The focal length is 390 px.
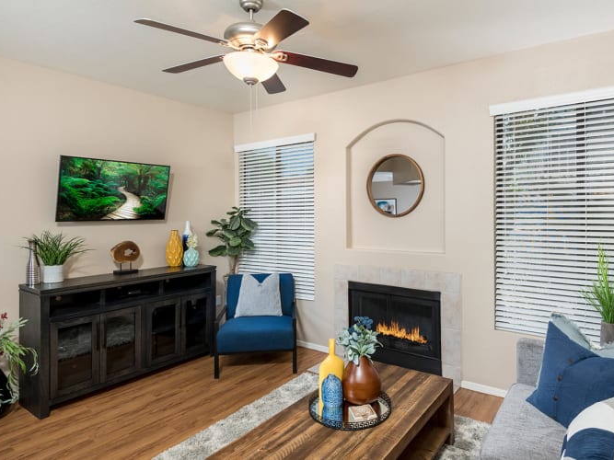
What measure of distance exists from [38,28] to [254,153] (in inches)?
97.1

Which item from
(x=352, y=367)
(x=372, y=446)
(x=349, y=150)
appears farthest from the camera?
(x=349, y=150)

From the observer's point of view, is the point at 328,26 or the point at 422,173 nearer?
the point at 328,26

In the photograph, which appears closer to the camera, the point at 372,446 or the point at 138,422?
the point at 372,446

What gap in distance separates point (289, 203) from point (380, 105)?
1542mm

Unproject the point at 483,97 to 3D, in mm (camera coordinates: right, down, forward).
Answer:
(1480, -1112, 3126)

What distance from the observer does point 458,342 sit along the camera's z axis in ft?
10.9

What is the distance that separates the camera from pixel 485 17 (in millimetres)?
2484

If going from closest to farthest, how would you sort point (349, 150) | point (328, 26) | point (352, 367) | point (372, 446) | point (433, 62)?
1. point (372, 446)
2. point (352, 367)
3. point (328, 26)
4. point (433, 62)
5. point (349, 150)

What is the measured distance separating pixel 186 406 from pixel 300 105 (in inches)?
125

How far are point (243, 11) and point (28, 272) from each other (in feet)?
8.91

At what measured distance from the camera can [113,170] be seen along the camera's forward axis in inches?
153

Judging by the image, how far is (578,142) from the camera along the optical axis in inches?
108

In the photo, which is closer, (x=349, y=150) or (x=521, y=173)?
(x=521, y=173)

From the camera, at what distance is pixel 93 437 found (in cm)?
279

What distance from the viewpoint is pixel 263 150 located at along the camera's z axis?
4.83 metres

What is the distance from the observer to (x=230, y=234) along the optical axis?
473 centimetres

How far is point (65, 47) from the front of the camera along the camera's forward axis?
10.2 ft

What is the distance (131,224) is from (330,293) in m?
2.21

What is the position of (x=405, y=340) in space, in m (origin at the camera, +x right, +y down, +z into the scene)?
(0.96, 1.08, 3.69)

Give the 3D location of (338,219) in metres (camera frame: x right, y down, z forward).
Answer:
(0.34, -0.11, 4.09)

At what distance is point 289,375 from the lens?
3.67 m

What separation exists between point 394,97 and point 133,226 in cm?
297
